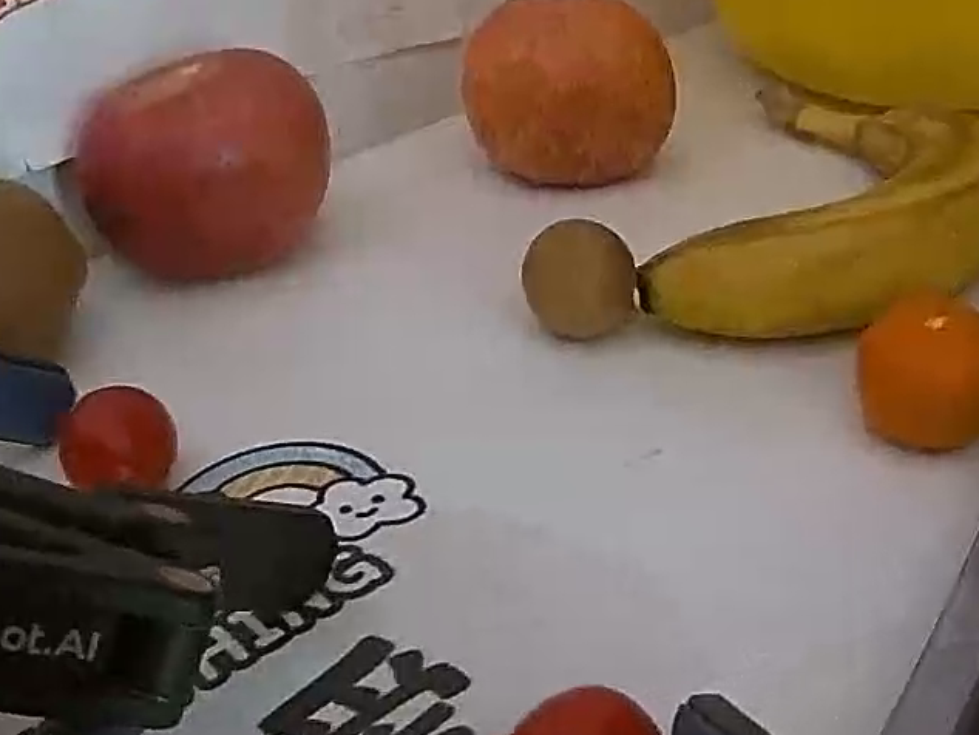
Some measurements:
Question: To carry something from the red apple over to the yellow banana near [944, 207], which direction in the camera image does the arm travel, right or left? Return JSON.
Answer: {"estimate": "right"}

Question: In an unmirrored copy of the camera image, which side of the red apple would the yellow banana appear on: right or left? Return JSON.
Answer: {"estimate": "right"}

